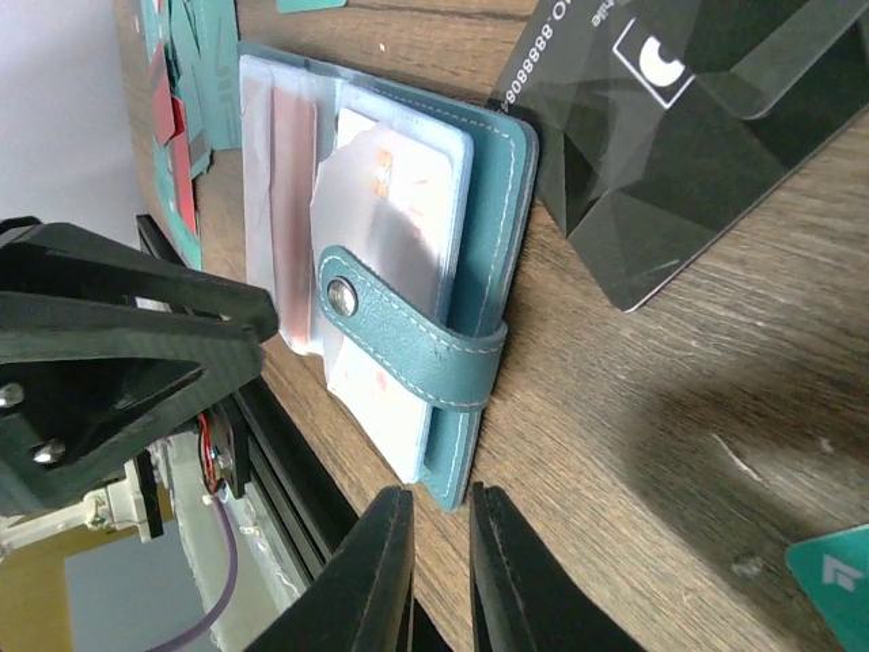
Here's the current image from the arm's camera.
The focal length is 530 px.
L/R offset from the jaws to the red card at pixel (179,146): 17 cm to the left
Wrist camera up/down from the gripper's centerline toward the black card at pixel (659,152): up
fingertips to the small metal snap at pixel (340,291): 6 cm
the teal-green card at pixel (828,564) left/right of gripper: right
